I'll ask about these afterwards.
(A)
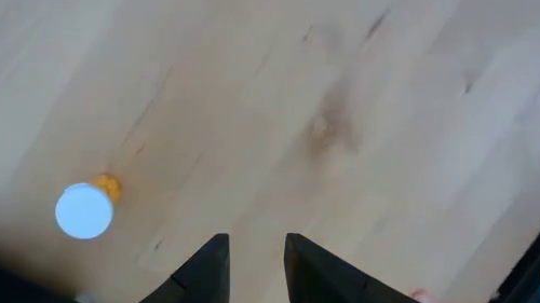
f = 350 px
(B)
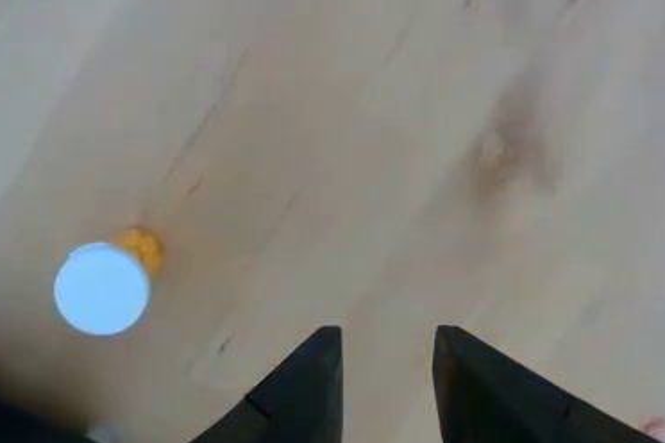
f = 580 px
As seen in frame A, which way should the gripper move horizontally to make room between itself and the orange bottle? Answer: right
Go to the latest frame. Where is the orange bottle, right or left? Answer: left
